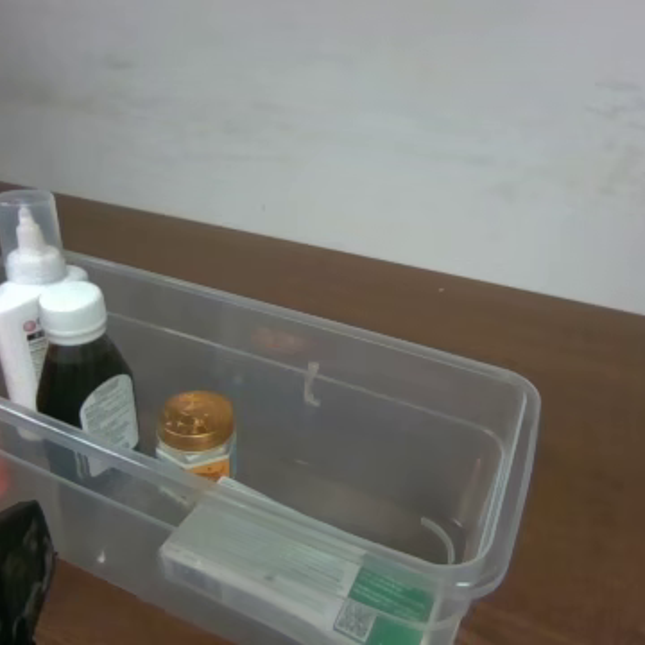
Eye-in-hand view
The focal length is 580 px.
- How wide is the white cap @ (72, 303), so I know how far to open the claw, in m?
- 0.028 meters.
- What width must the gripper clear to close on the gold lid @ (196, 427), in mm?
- 38 millimeters.
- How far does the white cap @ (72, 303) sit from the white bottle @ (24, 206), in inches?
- 2.6 inches.
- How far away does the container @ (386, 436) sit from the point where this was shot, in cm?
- 30.9 centimeters.
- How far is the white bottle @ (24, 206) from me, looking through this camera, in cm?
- 30.4 centimeters.
